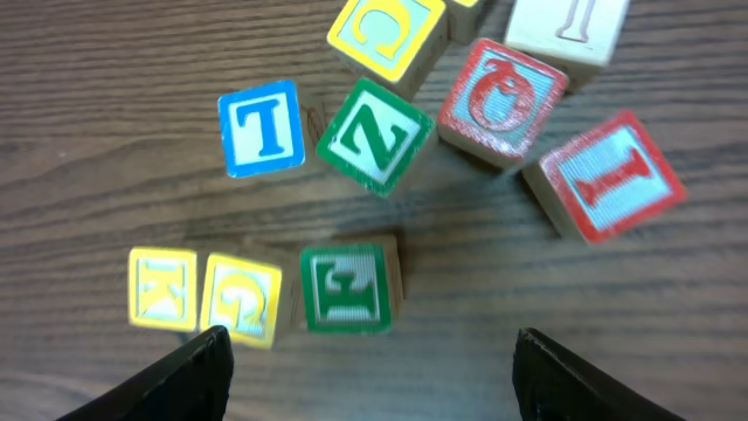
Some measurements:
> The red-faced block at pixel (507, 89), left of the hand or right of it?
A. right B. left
A.
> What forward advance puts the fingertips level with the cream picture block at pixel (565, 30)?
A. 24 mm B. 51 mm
B.
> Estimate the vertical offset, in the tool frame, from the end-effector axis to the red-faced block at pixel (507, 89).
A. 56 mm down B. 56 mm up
B.
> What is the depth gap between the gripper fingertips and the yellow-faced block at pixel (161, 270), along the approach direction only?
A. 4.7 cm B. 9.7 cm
A.
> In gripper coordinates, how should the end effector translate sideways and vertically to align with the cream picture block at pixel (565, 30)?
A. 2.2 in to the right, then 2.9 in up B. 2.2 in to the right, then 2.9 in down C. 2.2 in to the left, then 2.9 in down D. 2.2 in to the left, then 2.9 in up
A.
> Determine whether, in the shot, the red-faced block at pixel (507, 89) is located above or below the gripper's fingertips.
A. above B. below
A.
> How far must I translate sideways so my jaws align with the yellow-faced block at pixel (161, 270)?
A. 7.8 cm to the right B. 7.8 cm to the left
B.
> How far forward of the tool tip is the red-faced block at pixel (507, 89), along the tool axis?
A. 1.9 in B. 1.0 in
A.
